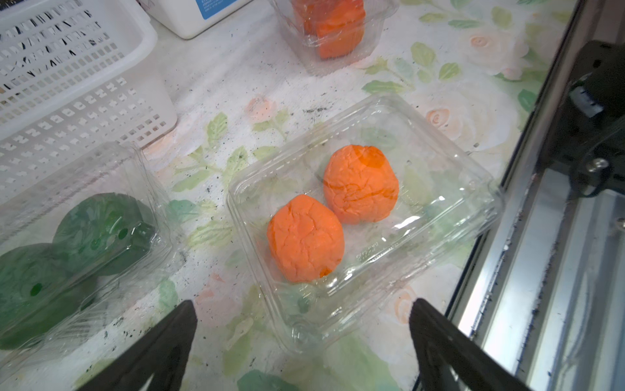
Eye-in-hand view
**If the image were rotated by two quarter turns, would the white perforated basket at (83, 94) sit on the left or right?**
right

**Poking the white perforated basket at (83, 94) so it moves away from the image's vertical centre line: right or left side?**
right

